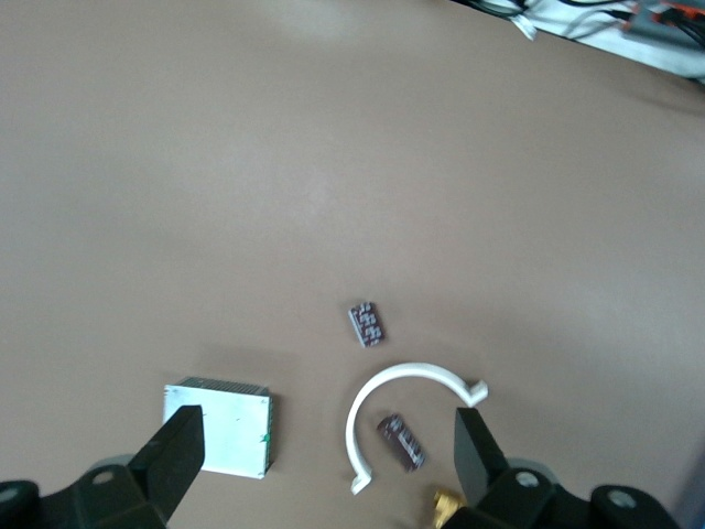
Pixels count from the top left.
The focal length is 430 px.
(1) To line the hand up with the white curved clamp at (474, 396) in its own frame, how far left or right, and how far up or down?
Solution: Right 5.7 in; down 4.3 in.
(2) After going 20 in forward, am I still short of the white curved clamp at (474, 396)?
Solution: No.
